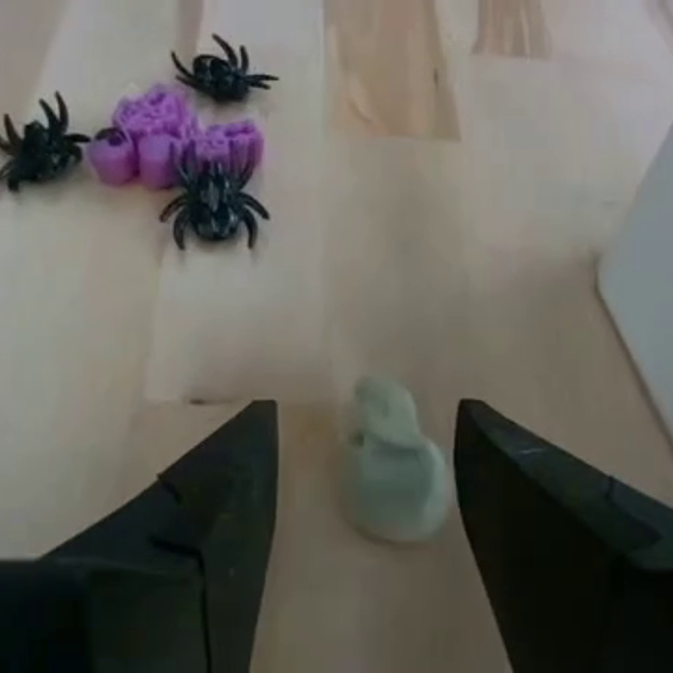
Q: Which way must you shift to be aligned with the black spider at pixel (219, 77): left or right?
A: left
Q: In the gripper's camera frame: up or down to point at the black spider at pixel (219, 77)?
A: up
Q: How far does the hand have to reach forward to get level with the black spider at pixel (219, 77) in inches?
A: 4.4 inches
